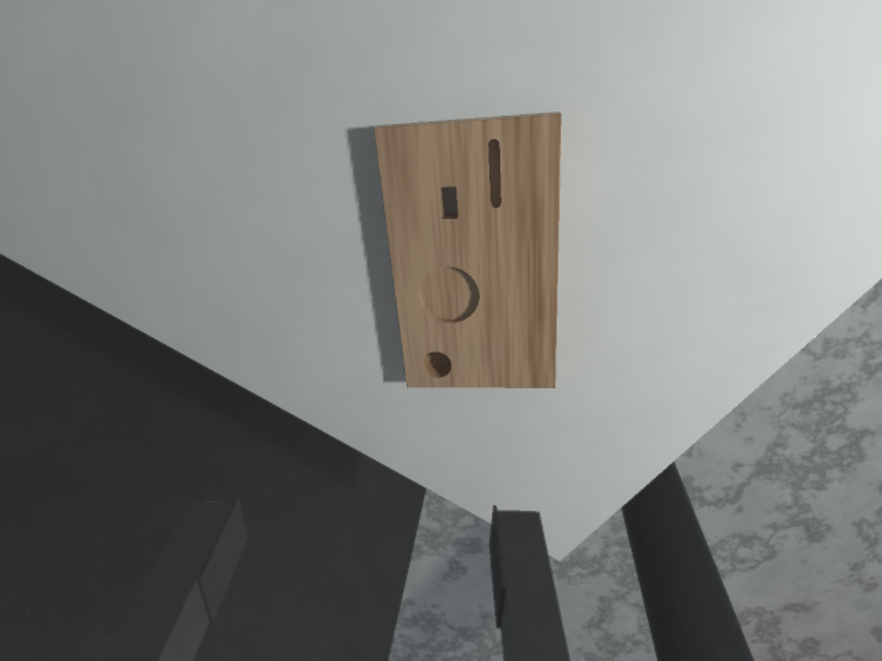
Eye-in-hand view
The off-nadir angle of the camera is 28°.
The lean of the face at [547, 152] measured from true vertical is 90°.
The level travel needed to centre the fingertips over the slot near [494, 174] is 0.06 meters.
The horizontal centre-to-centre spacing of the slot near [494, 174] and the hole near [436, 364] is 0.12 meters.
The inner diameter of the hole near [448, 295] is 0.03 meters.
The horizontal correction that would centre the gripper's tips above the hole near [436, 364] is 0.06 meters.
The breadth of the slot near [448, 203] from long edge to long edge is 0.01 meters.
